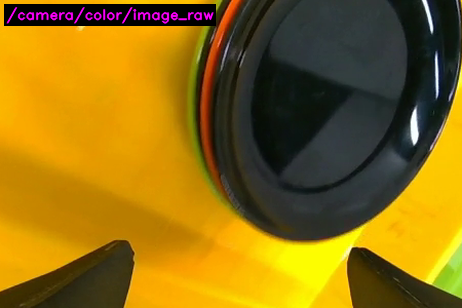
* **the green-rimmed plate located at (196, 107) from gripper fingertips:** 63 mm.
